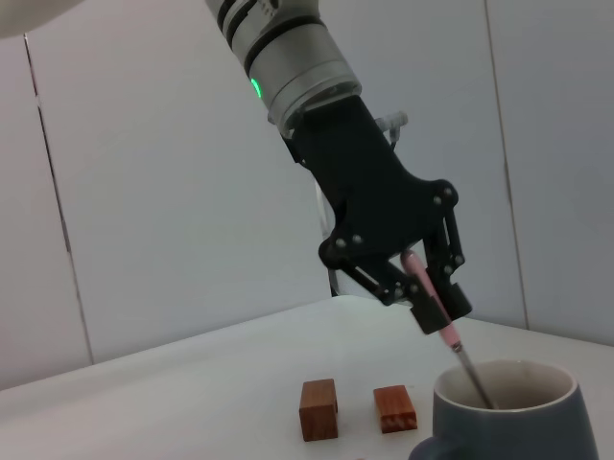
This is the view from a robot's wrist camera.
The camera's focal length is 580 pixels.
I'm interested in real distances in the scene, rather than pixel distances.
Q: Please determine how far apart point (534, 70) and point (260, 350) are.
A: About 480 mm
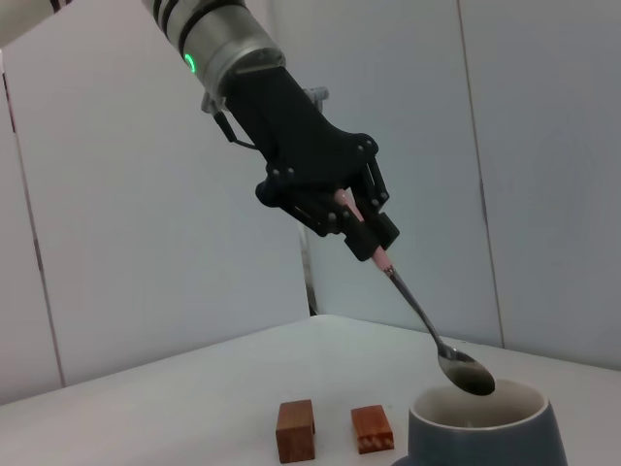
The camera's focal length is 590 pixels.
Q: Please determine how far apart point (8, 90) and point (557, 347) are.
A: About 774 mm
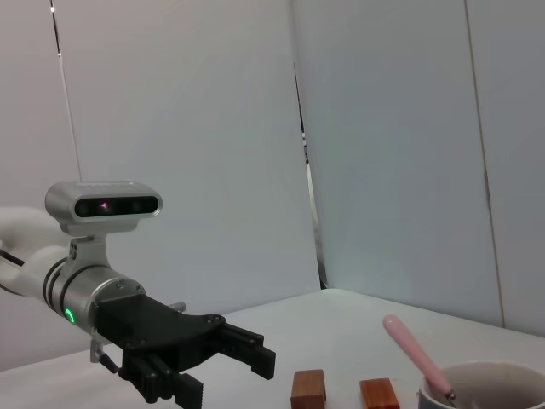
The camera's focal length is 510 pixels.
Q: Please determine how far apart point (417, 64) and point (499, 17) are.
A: About 142 mm
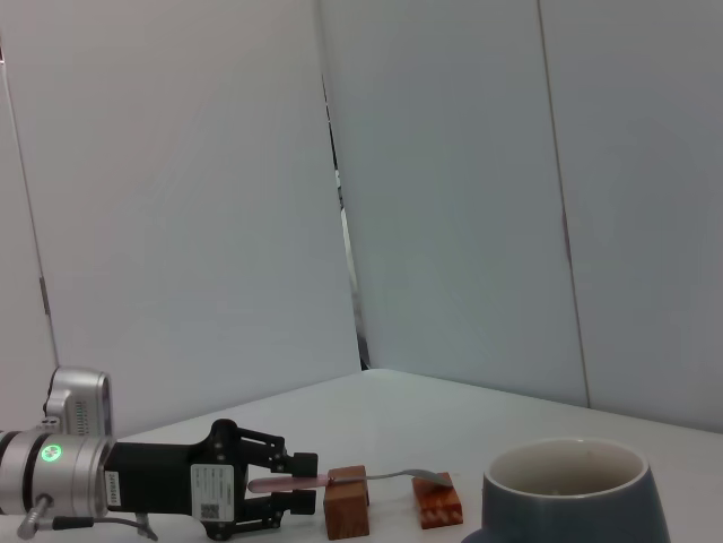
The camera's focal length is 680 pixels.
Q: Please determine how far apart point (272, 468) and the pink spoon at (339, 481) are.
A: About 51 mm
